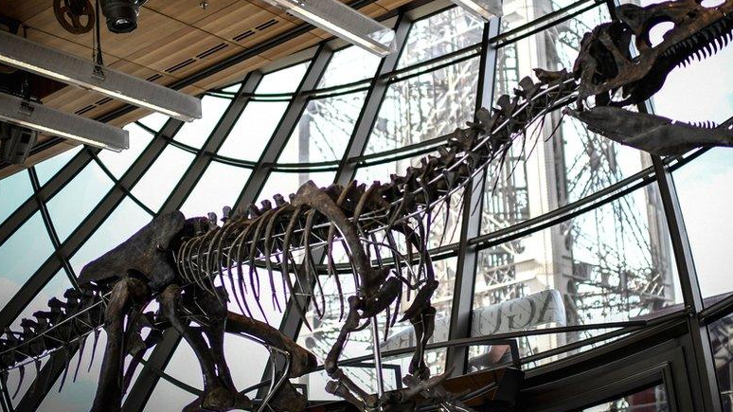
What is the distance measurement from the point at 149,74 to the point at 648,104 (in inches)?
214

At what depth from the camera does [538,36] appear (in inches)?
333

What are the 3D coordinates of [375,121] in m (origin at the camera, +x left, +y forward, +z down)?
(-0.10, 9.48, -0.93)

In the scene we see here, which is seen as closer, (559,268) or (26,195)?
(559,268)

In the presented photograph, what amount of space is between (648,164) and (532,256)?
133 cm

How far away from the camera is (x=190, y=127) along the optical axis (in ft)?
35.1

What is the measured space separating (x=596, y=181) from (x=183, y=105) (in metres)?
3.79

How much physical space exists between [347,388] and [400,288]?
698 mm

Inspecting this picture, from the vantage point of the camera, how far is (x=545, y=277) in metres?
7.64

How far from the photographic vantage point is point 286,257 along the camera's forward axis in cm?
471

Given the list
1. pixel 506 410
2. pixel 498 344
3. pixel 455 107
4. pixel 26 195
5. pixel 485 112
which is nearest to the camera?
pixel 485 112

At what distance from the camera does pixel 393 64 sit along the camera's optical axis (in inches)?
377

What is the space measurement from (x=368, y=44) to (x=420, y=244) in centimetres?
312

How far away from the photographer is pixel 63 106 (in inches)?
395

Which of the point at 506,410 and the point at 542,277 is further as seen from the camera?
the point at 542,277

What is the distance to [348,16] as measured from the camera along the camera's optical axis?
695cm

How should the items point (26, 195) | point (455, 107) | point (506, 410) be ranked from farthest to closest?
point (26, 195)
point (455, 107)
point (506, 410)

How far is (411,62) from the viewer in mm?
9476

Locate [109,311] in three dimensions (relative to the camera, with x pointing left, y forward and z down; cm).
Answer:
(160, 535, 66)

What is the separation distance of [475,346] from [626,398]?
5.11 feet

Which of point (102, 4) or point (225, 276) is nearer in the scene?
point (102, 4)

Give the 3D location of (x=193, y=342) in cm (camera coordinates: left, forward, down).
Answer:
(107, 529, 84)

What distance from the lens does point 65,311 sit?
6227mm
